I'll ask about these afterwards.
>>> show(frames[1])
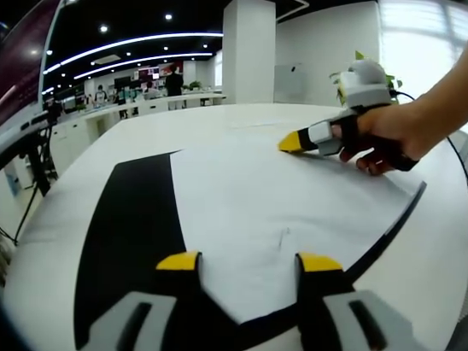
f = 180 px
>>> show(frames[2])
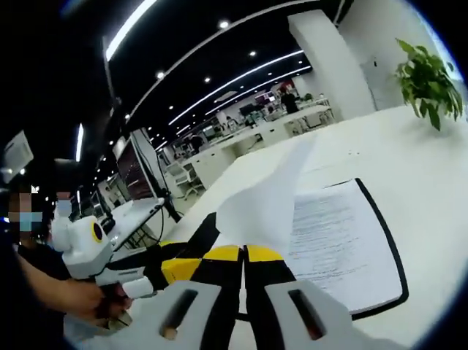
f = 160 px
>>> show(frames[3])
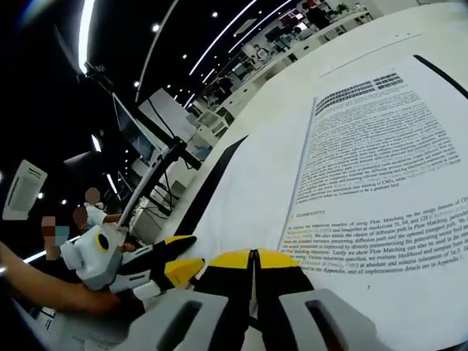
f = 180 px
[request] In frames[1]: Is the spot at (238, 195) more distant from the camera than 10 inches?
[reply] nope
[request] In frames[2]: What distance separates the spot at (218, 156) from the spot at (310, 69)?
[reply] Around 235.2 inches, point to point.
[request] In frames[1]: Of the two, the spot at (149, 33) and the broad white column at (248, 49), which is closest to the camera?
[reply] It's the broad white column at (248, 49).
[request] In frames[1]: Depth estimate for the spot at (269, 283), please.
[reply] 3.9 inches from the camera.
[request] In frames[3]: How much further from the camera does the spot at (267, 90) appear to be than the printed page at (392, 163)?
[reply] 24.1 inches, approximately.
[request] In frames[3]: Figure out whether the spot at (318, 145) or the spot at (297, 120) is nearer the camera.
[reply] The spot at (318, 145) is closer.
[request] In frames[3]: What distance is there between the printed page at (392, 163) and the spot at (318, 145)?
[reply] Looks like 3.3 inches.
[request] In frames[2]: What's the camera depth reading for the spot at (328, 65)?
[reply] The depth is 67.1 inches.
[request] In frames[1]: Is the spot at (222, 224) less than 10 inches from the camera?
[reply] yep
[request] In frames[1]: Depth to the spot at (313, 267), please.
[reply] Roughly 3.3 inches from the viewpoint.
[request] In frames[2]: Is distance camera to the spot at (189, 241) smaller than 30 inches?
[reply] yep
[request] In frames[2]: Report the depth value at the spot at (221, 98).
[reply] Its depth is about 221.8 inches.
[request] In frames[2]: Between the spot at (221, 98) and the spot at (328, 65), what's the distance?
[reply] About 186.3 inches, straight-line.
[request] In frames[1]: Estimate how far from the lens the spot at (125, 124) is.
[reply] Its depth is about 26.9 inches.
